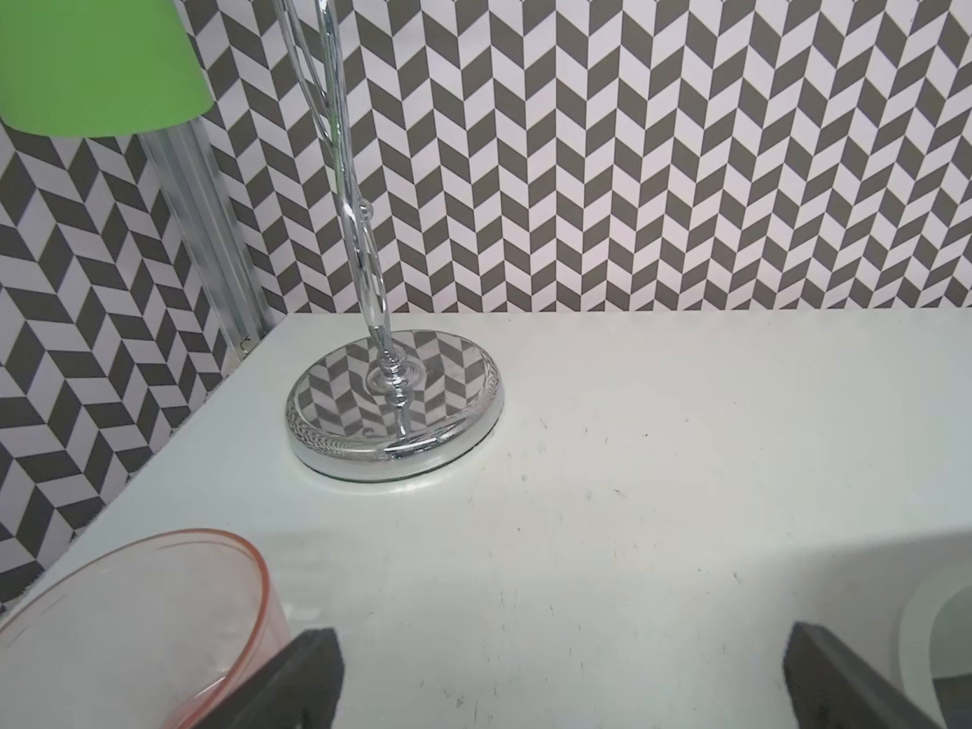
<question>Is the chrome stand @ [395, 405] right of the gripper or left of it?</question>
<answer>Left</answer>
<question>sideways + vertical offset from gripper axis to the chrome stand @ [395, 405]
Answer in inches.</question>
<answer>3.3in to the left / 3.0in down</answer>
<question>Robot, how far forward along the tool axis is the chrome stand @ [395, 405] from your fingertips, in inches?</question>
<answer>Roughly 7.8in</answer>
